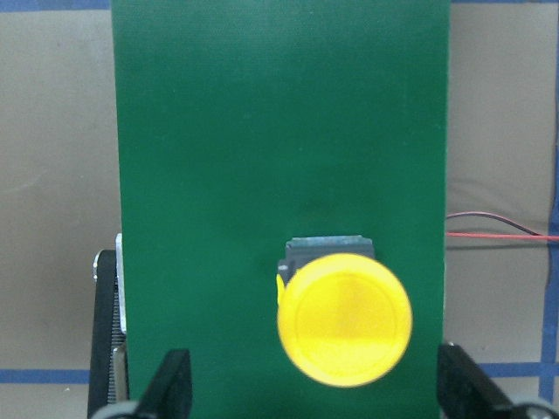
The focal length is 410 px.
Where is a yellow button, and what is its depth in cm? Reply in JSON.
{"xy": [344, 312], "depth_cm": 13.6}
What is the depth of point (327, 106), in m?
0.180
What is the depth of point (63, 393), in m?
0.270
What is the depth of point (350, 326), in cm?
13.6
